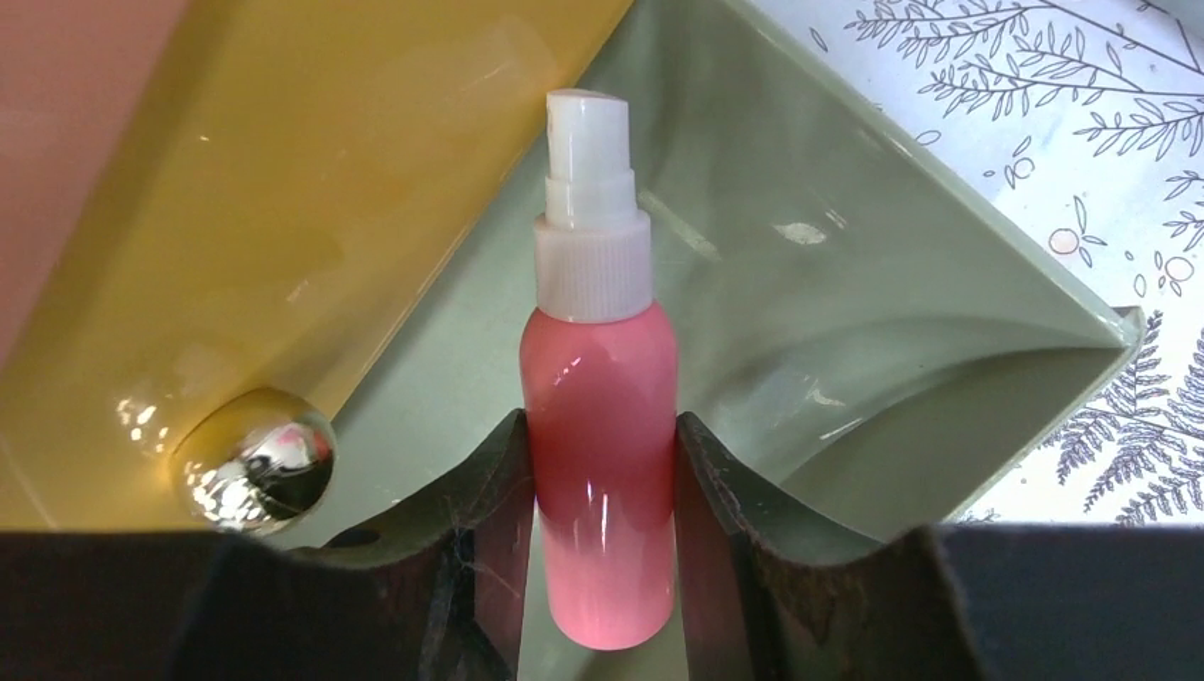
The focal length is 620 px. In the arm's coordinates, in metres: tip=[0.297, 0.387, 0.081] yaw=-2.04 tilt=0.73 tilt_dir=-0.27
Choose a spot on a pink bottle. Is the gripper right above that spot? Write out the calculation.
Pink bottle: pixel (597, 356)
Where the gripper would land: (604, 422)
Gap right in the picture: about 0.005 m
Gap up in the picture: about 0.023 m
Picture right, in the arm's axes = (cos(yaw), sin(yaw)) = (cos(-2.04), sin(-2.04)) = (-0.452, -0.892)
Picture up, in the arm's axes = (-sin(yaw), cos(yaw)) = (0.892, -0.452)
Move = gap right * picture right + gap up * picture up = 0.005 * (-0.452, -0.892) + 0.023 * (0.892, -0.452) = (0.018, -0.015) m
Target = tip + move = (0.297, 0.387) + (0.018, -0.015) = (0.315, 0.372) m
Distance to move = sqrt(0.018^2 + (-0.015)^2) = 0.023 m
Lined up (within 0.02 m)? 0.023 >= 0.02, so no
